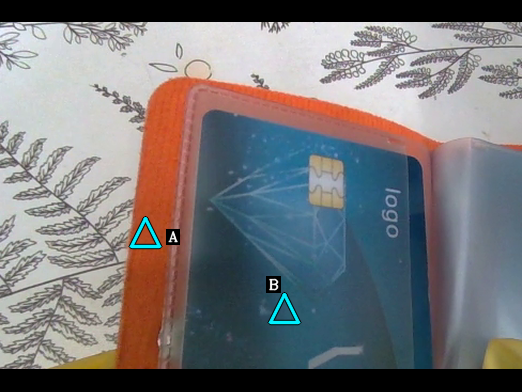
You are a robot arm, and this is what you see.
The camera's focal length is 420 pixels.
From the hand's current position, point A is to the left.
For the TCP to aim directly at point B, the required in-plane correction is one centimetre to the left and two centimetres up.
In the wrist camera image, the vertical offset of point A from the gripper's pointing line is four centimetres up.
